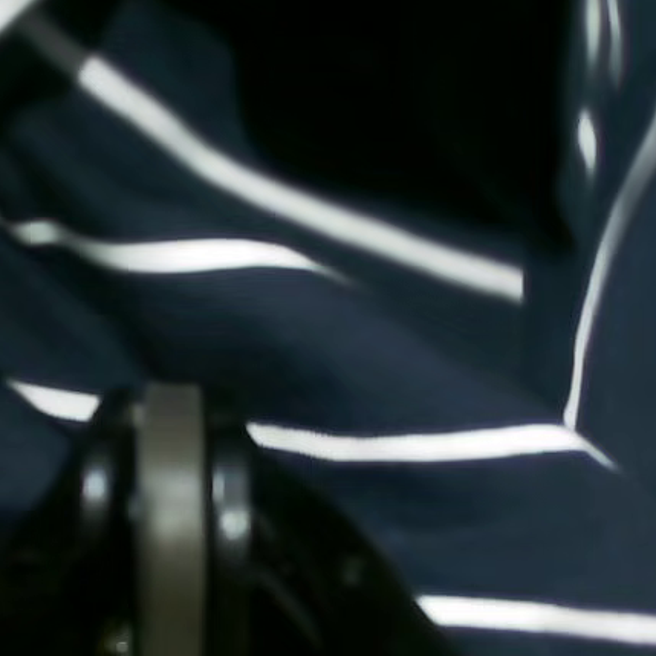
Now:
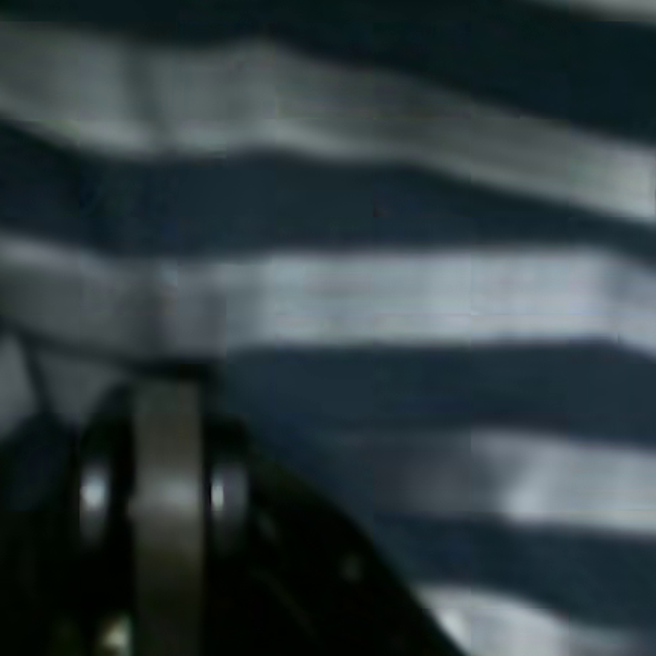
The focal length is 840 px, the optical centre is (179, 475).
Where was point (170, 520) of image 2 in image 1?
moved
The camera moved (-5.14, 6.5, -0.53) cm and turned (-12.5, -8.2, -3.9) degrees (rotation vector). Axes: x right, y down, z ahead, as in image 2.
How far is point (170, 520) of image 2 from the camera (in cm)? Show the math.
Match in image 1: it moved, so can't triangulate
Depth ≈ 9.1 cm
